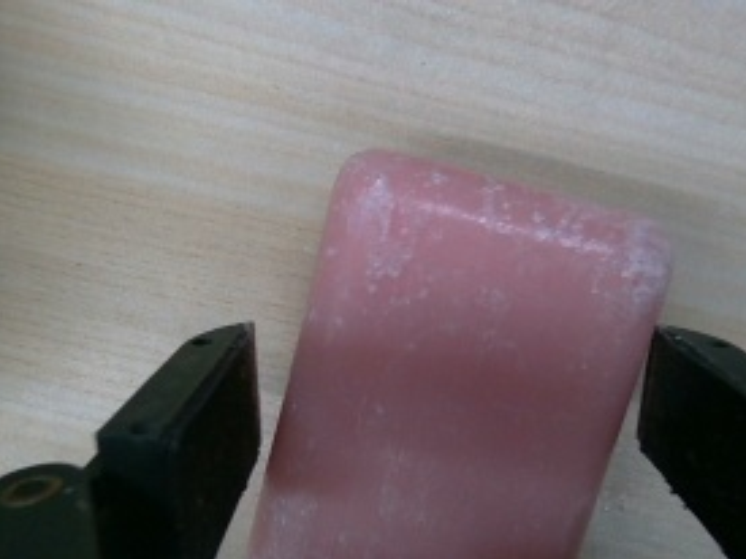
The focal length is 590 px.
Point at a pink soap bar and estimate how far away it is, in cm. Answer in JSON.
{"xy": [489, 291], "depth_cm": 8.6}
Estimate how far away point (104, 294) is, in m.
0.121
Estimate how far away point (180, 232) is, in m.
0.118
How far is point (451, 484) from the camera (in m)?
0.078
